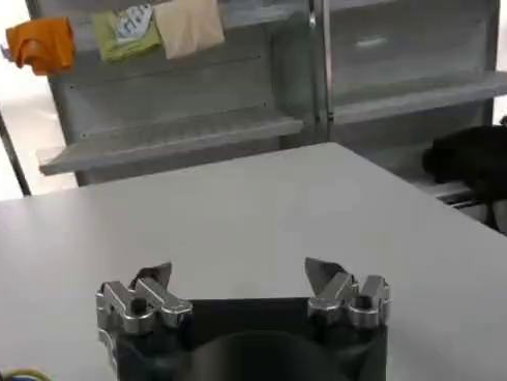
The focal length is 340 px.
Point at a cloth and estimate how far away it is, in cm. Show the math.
Position in the image: (39, 38)
Endpoints: (9, 51), (73, 42)
Apparent size = √((73 - 9)² + (51 - 42)²) = 65 px
True size ≈ 19.4 cm
Distance = focal length · true size / apparent size = 340 · 19.4 / 65 = 101.5 cm
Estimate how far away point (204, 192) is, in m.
0.530
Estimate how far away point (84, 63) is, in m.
1.383
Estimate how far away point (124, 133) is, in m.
1.404
